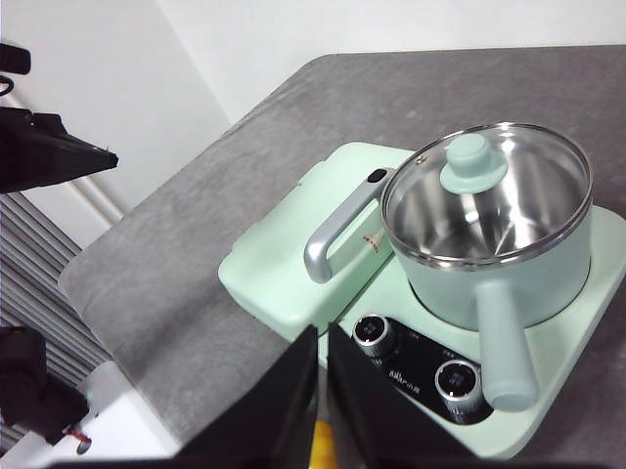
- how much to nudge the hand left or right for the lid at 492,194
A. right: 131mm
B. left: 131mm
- A
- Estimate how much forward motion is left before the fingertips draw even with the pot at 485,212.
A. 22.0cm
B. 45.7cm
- A
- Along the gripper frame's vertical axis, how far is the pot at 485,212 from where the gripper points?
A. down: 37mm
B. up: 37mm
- A
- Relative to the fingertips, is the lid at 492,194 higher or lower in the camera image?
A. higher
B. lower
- A
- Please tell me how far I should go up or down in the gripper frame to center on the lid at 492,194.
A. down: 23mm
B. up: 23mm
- A
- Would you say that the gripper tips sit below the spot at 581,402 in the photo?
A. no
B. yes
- A
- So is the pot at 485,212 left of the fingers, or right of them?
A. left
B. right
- B
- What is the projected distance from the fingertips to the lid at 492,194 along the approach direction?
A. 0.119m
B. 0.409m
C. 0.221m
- C
